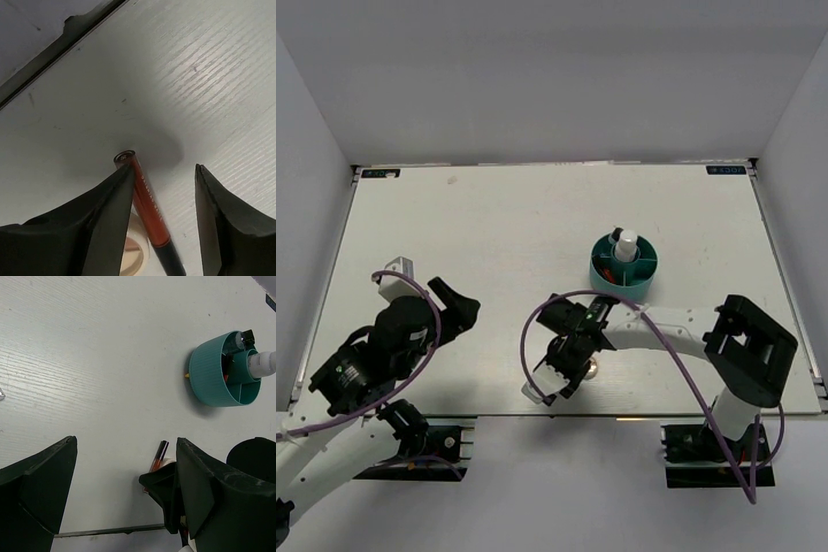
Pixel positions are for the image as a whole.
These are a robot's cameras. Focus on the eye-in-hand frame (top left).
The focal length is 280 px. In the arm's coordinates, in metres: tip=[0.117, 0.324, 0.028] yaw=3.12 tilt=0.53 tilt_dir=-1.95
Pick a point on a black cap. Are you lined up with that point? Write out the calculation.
Black cap: at (171, 263)
Spot straight below the gripper: (159, 157)
Error right in the picture: about 0.007 m
Error up in the picture: about -0.080 m
Picture right, in the arm's axes = (cos(yaw), sin(yaw)) = (cos(3.12), sin(3.12)) = (-1.000, 0.022)
Picture up, in the arm's axes = (-sin(yaw), cos(yaw)) = (-0.022, -1.000)
Move = error right * picture right + error up * picture up = 0.007 * (-1.000, 0.022) + (-0.080) * (-0.022, -1.000) = (-0.005, 0.080) m
New position = tip + move = (0.117, 0.324) + (-0.005, 0.080) = (0.112, 0.404) m
Distance to move = sqrt((-0.005)^2 + 0.080^2) = 0.080 m
Lined up (within 0.02 m)? 0.080 >= 0.02, so no
